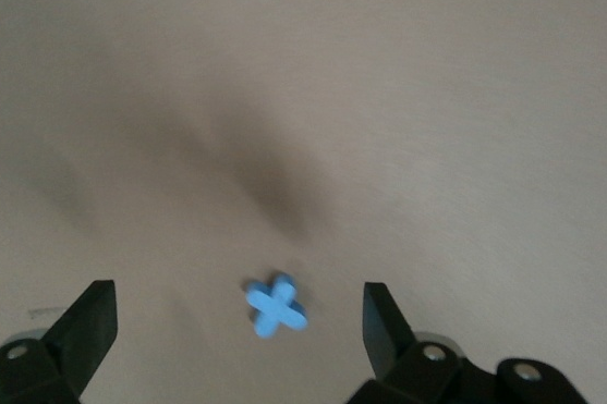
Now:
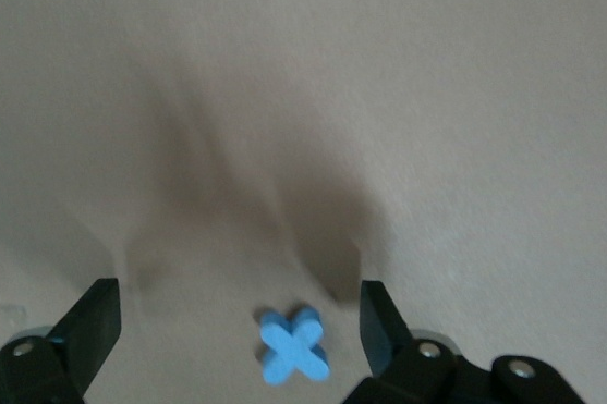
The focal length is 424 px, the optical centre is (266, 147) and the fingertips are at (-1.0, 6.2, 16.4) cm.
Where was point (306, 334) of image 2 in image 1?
[282, 294]
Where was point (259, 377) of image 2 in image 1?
[253, 332]
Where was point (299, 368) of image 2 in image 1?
[282, 321]
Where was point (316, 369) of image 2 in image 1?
[296, 320]
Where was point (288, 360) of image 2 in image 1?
[272, 316]
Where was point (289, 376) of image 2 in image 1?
[275, 328]
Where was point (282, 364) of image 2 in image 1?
[268, 320]
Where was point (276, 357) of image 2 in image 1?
[262, 315]
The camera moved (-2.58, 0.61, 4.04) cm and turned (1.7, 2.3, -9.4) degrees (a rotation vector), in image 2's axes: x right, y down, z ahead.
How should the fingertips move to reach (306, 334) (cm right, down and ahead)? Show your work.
Same point in image 1: (282, 294)
Lens distortion: small
Without the rotation = (282, 294) rotated by (-1.7, -2.3, 9.4) degrees = (240, 308)
Disparity in x = 240 - 306 = -66 px
Pixels from centre = 240 - 266 = -26 px
Depth = (focal length * move right - pixels from centre * move ahead) / disparity = (424 * (-2.58) - (-26) * 4.04) / (-66) = (-1093.92 - (-105.04)) / (-66) = -988.88 / (-66) = 15.0 cm
Right of the camera = (x - centre x) * depth / focal length = (306 - 266) * 15.0 / 424 = 1.4 cm
Down from the camera = (y - centre y) * depth / focal length = (334 - 147) * 15.0 / 424 = 6.6 cm
Offset = (right, down, depth) - fingertips = (1.4, 6.6, 15.0) - (-1.0, 6.2, 16.4) = (2.4, 0.4, -1.4) cm
Would closing now pinch that exact spot? maybe
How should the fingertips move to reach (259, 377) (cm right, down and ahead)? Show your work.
Same point in image 1: (253, 332)
Lens distortion: small
Without the rotation = (253, 332) rotated by (-1.7, -2.3, 9.4) degrees = (204, 342)
Disparity in x = 204 - 259 = -55 px
Pixels from centre = 204 - 266 = -62 px
Depth = (focal length * move right - pixels from centre * move ahead) / disparity = (424 * (-2.58) - (-62) * 4.04) / (-55) = (-1093.92 - (-250.48)) / (-55) = -843.44 / (-55) = 15.3 cm
Right of the camera = (x - centre x) * depth / focal length = (259 - 266) * 15.3 / 424 = -0.3 cm
Down from the camera = (y - centre y) * depth / focal length = (377 - 147) * 15.3 / 424 = 8.3 cm
Offset = (right, down, depth) - fingertips = (-0.3, 8.3, 15.3) - (-1.0, 6.2, 16.4) = (0.7, 2.1, -1.1) cm
Would closing now pinch that exact spot? no
